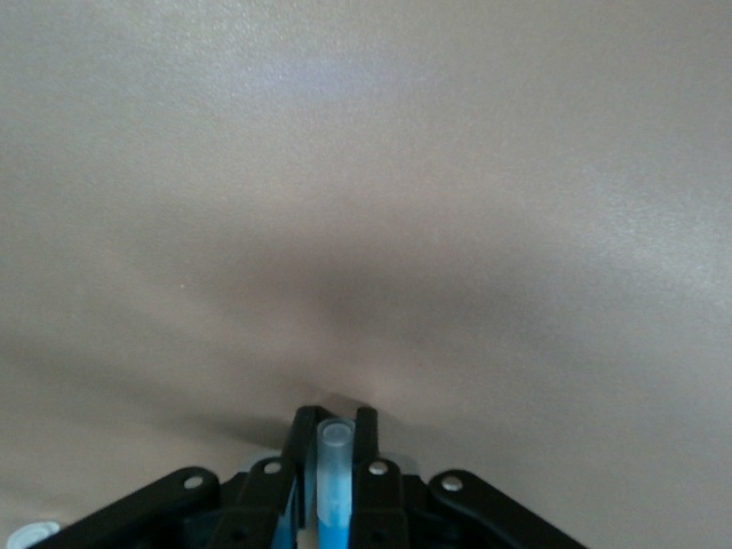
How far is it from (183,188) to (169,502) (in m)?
0.090

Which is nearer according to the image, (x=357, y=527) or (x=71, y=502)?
(x=357, y=527)

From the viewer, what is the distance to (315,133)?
0.136 m

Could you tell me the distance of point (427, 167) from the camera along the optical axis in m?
0.140

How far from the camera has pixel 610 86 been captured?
5.32 inches

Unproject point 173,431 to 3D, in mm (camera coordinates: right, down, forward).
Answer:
(-71, 56, 159)

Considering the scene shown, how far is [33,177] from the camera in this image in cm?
13.7

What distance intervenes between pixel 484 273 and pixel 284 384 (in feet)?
0.259

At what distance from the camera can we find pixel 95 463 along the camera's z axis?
161mm

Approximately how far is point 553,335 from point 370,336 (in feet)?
0.209

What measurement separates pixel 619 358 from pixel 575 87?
94mm

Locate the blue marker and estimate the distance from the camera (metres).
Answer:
(334, 462), 0.147 metres

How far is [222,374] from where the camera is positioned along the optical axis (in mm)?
154

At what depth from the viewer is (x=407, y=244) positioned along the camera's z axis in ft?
0.476

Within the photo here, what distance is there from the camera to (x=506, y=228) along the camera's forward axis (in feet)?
0.474

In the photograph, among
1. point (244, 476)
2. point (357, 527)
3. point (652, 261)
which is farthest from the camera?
point (652, 261)

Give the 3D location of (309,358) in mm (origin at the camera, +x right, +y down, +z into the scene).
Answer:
(-21, 29, 154)

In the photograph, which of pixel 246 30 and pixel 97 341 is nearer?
pixel 246 30
